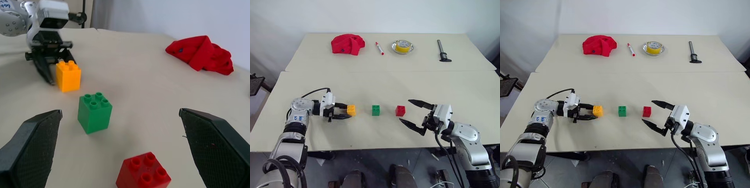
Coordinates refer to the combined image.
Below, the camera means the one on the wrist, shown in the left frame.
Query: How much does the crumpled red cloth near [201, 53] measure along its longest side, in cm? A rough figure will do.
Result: about 19 cm
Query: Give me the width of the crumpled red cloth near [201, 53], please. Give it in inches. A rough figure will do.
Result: about 4 in
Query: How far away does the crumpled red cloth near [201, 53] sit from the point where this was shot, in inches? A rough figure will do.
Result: about 20 in
